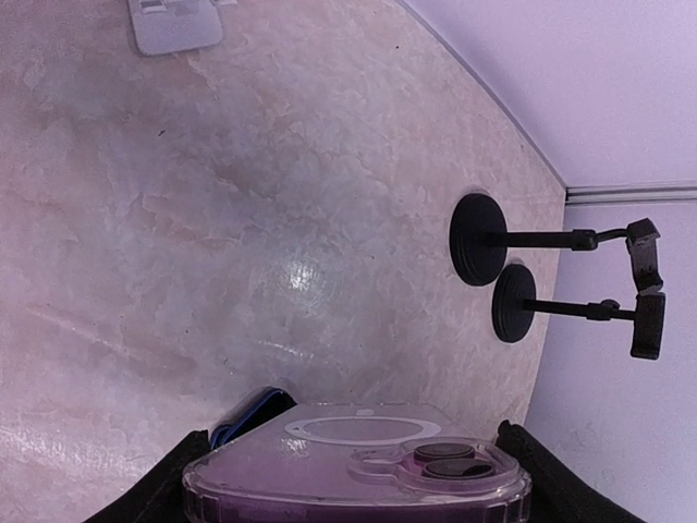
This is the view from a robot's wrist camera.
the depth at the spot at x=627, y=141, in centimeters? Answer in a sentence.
The spot at x=627, y=141 has a depth from the camera of 48.9 centimeters.
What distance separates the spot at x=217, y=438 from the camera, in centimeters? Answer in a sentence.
The spot at x=217, y=438 has a depth from the camera of 25.4 centimeters.
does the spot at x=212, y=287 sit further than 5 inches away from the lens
Yes.
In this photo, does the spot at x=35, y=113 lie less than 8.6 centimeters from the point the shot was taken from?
No.
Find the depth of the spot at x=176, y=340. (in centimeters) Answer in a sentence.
The spot at x=176, y=340 has a depth from the camera of 24.2 centimeters.
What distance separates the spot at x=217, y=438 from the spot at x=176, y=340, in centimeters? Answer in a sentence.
From the spot at x=217, y=438 to the spot at x=176, y=340 it is 8.1 centimeters.
